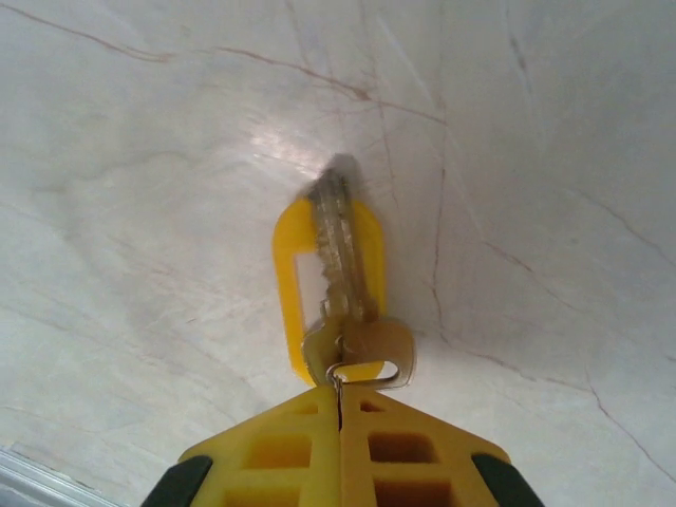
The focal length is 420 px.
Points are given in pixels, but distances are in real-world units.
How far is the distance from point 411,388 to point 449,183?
0.060 metres

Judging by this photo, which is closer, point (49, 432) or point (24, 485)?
point (49, 432)

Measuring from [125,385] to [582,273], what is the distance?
151mm

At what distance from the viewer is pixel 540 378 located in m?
0.095

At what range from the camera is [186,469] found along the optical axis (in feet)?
0.200

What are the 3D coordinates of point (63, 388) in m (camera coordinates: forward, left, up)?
(0.168, 0.110, -0.055)

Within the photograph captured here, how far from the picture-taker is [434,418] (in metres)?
0.074

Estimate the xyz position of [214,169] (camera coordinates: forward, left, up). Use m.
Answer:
(0.084, 0.024, 0.017)

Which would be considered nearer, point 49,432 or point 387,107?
point 387,107

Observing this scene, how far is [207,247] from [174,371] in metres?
0.060

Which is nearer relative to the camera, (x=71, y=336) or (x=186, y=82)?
(x=186, y=82)

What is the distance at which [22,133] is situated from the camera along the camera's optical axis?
9.2cm

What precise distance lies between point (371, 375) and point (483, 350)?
2.6cm

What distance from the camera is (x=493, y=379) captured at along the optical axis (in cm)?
10.0

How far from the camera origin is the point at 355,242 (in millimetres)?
82

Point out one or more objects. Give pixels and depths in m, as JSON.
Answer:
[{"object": "keys", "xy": [344, 264], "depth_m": 0.084}, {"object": "yellow tag", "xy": [299, 285], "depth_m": 0.093}]

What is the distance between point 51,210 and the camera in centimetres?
10.5

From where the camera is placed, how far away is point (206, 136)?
0.080m
